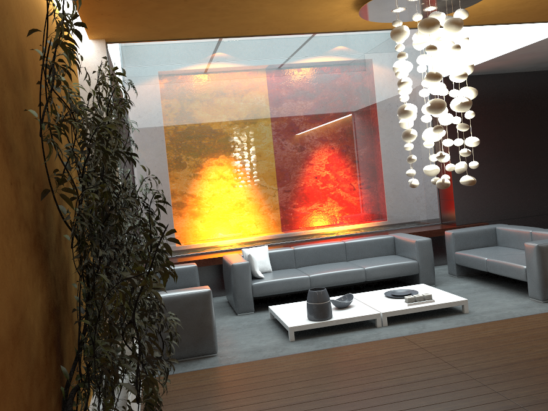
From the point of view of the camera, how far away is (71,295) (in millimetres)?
3120

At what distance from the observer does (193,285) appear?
7.03 m

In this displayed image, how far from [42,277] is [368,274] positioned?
5.35 metres

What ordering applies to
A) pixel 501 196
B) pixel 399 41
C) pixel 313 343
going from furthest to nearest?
pixel 501 196 > pixel 313 343 > pixel 399 41

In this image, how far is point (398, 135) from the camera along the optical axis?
361 inches

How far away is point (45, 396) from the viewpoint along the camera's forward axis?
7.34 feet

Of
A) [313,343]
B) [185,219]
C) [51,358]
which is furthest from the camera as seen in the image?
[185,219]

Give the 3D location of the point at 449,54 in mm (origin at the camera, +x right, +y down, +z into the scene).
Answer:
(2738, -2350, 8551)

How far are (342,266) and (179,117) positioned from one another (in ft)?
11.0

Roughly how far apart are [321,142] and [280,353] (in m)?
4.40

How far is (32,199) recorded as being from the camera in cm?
236

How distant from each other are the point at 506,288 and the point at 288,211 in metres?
3.37

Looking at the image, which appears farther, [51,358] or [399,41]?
[399,41]

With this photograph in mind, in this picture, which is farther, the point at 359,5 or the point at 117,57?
the point at 117,57

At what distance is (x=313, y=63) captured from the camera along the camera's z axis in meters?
8.81

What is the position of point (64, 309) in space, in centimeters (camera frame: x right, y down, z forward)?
(-110, 55, 286)

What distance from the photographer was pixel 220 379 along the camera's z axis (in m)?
4.69

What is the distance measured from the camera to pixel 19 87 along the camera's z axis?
2324 millimetres

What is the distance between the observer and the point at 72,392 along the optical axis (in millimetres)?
2468

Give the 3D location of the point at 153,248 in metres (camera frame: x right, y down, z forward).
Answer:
(-0.69, 0.25, 3.12)

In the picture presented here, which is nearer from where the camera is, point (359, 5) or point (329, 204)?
point (359, 5)

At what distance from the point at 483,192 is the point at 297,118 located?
3.26 metres

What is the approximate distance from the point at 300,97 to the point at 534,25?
3465mm
